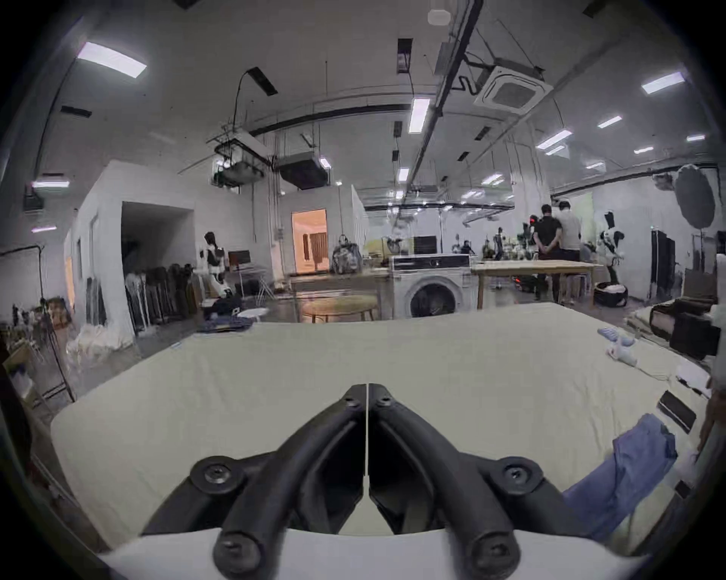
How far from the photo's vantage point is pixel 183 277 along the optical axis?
344.7cm

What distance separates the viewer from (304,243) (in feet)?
22.791

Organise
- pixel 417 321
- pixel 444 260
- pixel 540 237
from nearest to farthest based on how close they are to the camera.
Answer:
pixel 417 321
pixel 444 260
pixel 540 237

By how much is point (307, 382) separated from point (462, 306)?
1.360 metres

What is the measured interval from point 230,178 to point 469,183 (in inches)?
343.92

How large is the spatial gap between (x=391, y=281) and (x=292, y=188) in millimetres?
6467

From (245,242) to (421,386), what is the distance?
258.89 inches

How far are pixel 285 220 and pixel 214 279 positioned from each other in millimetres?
3827

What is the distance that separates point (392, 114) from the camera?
510.4cm

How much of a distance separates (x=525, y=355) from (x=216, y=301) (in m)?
4.010

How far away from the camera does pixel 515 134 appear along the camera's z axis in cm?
448.3

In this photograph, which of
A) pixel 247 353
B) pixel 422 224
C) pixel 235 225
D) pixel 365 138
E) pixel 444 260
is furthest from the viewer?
pixel 422 224

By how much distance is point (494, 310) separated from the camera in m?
1.001

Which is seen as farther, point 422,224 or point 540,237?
point 422,224

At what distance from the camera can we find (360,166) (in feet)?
26.309

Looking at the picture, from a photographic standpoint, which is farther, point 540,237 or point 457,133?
point 457,133

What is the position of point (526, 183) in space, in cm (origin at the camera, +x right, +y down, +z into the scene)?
(499.9, -329.4, 482.1)

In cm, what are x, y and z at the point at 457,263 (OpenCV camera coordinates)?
(68.9, -20.2, 147.2)

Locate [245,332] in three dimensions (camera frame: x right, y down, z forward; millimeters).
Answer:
(-559, 199, 911)

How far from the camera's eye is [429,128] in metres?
3.781

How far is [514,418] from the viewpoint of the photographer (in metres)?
0.318

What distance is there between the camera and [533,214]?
492.5 cm

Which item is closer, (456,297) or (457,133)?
(456,297)
